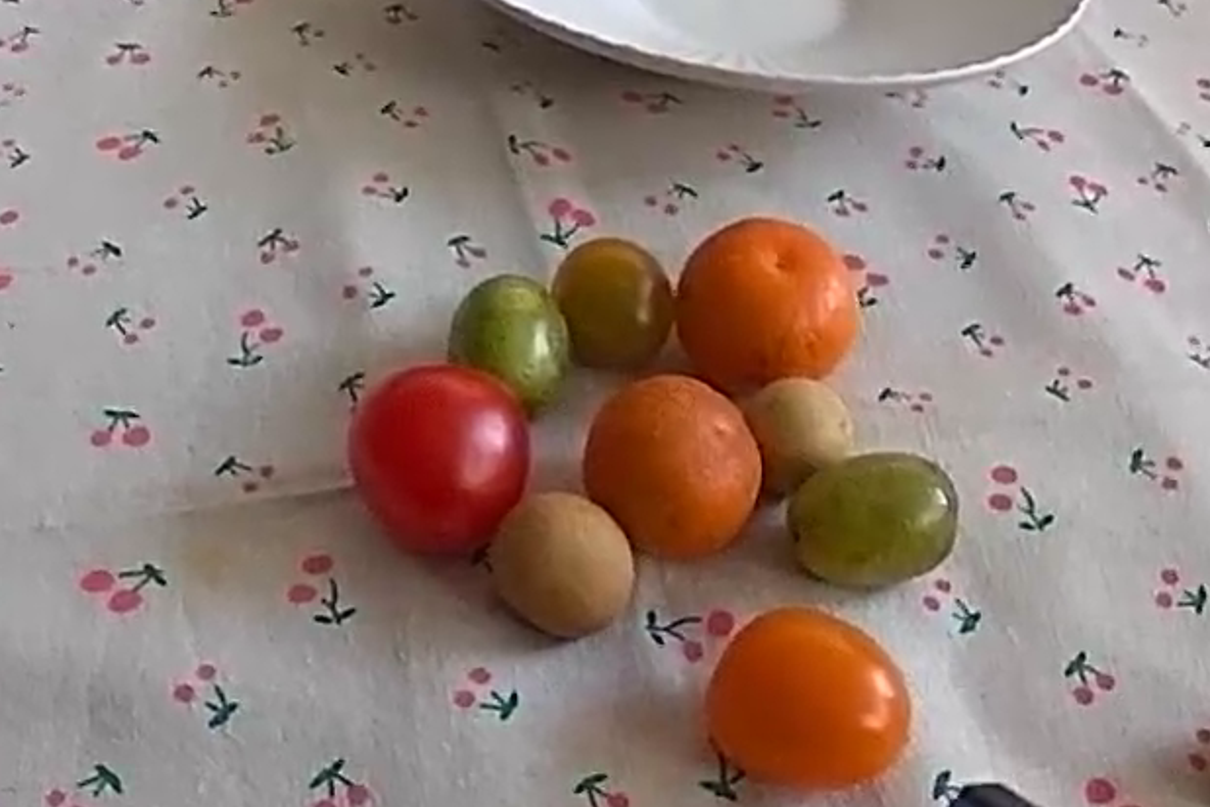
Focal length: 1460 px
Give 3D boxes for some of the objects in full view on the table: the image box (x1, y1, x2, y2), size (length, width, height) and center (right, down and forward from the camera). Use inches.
1. orange tomato: [703, 607, 912, 789], [1.4, 1.1, 0.9], [1.5, 2.2, 10.2] in
2. orange tomato: [582, 374, 762, 560], [1.3, 1.1, 1.1], [0.5, 0.7, 11.6] in
3. red tomato: [347, 364, 531, 556], [1.3, 1.3, 1.1], [-1.3, 0.6, 11.5] in

